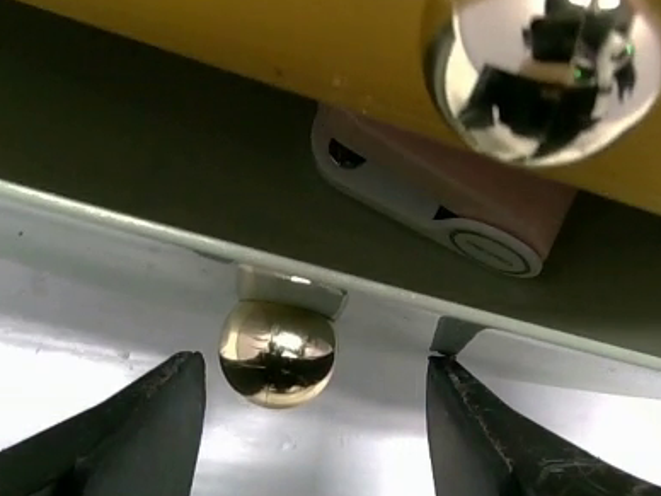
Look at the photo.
How far apart are the jaw tips and the shiny round knob at column 275, row 346? Measure in cm. Roughly is fine. Leave out the unit.
Answer:
2
